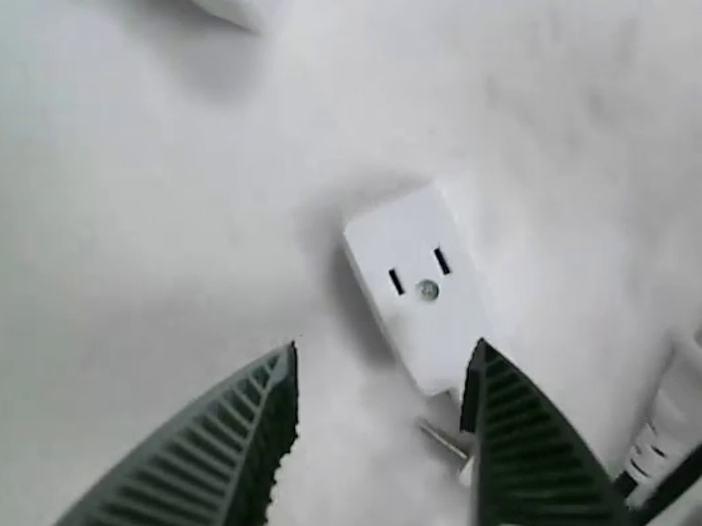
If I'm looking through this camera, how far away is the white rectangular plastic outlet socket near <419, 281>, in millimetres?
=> 148 millimetres.
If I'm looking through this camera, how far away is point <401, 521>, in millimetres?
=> 166 millimetres.
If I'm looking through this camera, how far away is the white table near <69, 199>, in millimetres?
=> 145 millimetres.
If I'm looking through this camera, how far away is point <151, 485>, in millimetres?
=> 88 millimetres.
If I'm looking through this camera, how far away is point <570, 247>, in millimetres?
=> 145 millimetres.
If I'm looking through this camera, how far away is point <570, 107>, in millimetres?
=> 137 millimetres.
